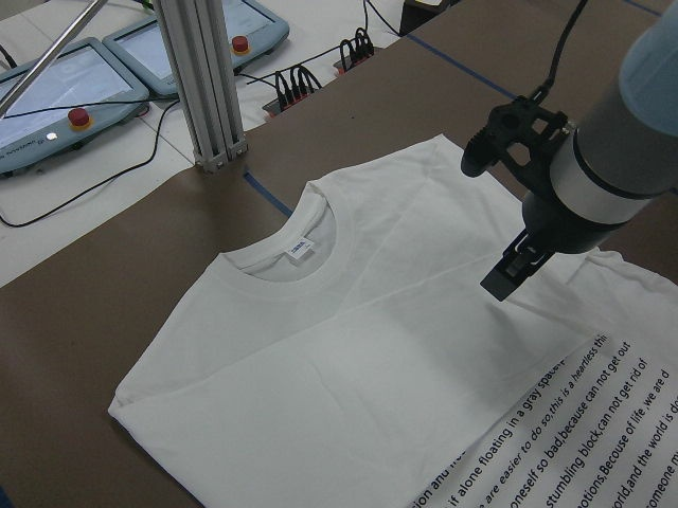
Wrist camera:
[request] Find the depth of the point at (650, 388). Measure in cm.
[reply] 50.3 cm
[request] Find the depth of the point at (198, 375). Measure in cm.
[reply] 49.7 cm
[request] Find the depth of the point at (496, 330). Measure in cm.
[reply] 53.2 cm
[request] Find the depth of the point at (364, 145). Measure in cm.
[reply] 68.7 cm
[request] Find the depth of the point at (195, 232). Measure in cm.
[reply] 59.6 cm
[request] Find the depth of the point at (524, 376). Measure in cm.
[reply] 50.4 cm
